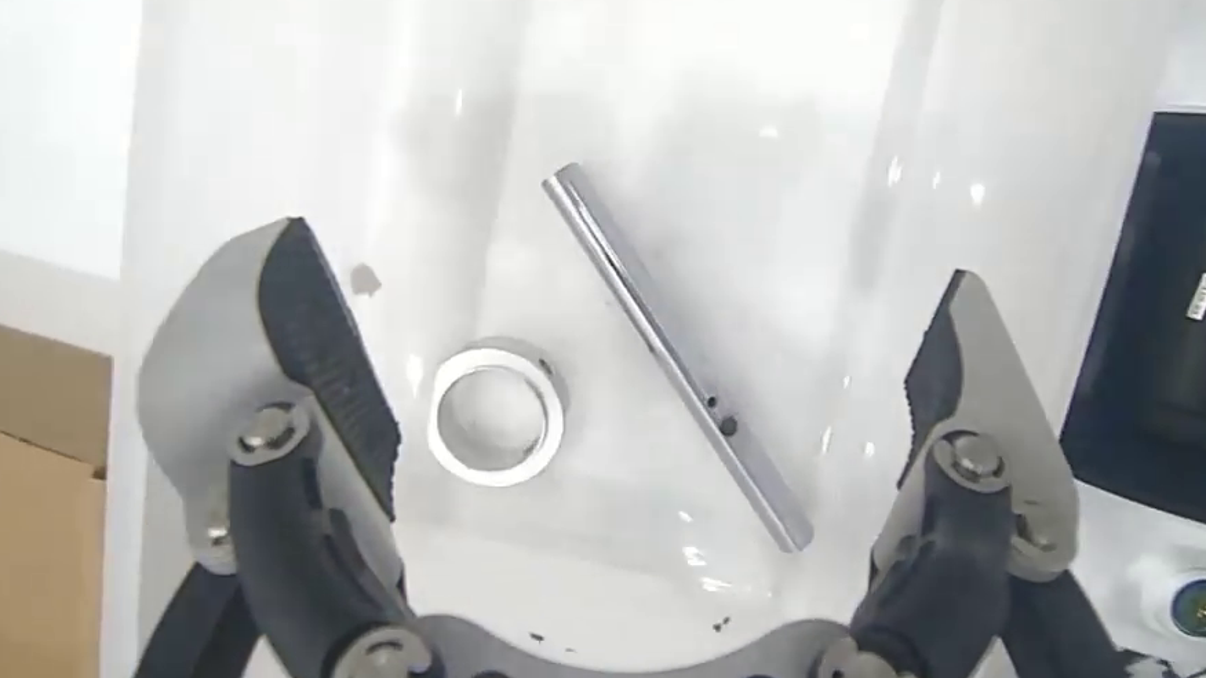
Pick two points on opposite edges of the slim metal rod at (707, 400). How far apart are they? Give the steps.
Physical span ≈ 15.2 cm
Edges: (557, 172), (803, 546)
Apparent span = √((803 − 557)² + (546 − 172)²) = 448 px
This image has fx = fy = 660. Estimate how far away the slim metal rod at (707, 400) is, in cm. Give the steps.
Depth = focal length × physical span ÷ apparent span = 660 × 15.2 ÷ 448 = 22.4 cm
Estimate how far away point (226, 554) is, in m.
0.081
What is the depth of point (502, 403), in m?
0.233
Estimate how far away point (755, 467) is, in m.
0.223
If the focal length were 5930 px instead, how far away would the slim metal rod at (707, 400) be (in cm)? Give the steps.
Depth = focal length × physical span ÷ apparent span = 5930 × 15.2 ÷ 448 = 201.2 cm
